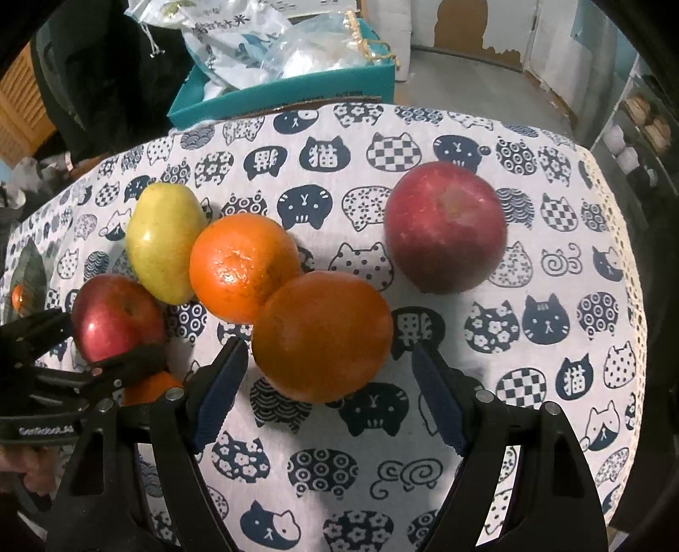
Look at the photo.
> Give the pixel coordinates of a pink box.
This image doesn't seem to have a pink box in it.
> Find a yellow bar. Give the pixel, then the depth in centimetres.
No yellow bar in view, so I can't say.
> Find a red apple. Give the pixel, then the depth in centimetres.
<115, 316>, 11.1 centimetres
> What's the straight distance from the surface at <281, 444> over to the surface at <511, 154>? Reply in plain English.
The distance is about 27.0 centimetres.
